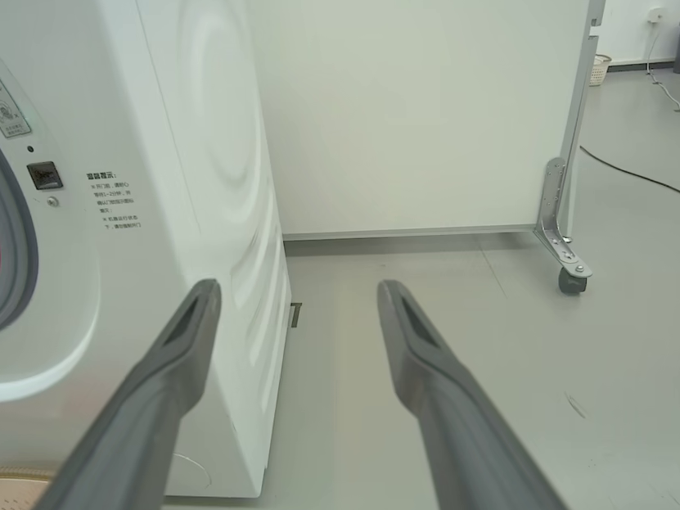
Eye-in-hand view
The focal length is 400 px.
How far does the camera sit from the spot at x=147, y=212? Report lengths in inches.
about 11.1 in

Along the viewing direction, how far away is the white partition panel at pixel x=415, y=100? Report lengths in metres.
about 0.840 m

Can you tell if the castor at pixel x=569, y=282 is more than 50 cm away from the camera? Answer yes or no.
yes

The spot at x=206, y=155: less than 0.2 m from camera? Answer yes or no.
no

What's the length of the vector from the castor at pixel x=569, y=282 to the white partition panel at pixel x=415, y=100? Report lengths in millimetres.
about 476 mm

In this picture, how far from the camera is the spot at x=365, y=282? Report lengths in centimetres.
about 95.7 cm

